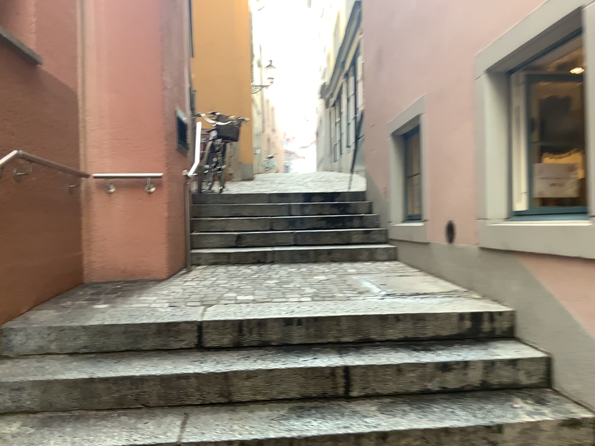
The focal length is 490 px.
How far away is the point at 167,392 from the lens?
2.27 meters

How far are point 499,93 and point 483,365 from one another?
5.41ft

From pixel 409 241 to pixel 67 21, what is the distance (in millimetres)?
3379

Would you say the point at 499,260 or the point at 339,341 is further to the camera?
the point at 499,260

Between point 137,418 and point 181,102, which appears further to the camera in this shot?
point 181,102

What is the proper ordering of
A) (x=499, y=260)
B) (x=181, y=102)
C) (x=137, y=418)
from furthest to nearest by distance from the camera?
(x=181, y=102)
(x=499, y=260)
(x=137, y=418)

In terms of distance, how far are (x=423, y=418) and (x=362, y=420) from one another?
0.87 ft

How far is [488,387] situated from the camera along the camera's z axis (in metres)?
2.36

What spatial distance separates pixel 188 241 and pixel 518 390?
308cm

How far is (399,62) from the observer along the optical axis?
475 centimetres

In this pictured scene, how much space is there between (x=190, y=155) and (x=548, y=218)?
128 inches

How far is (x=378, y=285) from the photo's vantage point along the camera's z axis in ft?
11.7

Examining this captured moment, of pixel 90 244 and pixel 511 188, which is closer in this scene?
pixel 511 188

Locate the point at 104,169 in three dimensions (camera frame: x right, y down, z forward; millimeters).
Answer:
(-1475, -421, 3881)

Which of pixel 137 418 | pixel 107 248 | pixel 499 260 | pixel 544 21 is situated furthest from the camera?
pixel 107 248

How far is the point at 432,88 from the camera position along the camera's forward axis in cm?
395

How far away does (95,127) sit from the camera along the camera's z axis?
387 centimetres

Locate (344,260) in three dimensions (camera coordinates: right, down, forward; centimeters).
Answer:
(52, 37, 496)

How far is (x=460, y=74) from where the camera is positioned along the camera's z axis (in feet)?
11.3

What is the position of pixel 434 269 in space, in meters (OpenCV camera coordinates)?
(1.12, 0.36, 3.89)

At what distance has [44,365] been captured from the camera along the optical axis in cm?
240

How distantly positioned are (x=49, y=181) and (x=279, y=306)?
5.55ft

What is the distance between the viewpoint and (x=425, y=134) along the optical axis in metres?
4.20
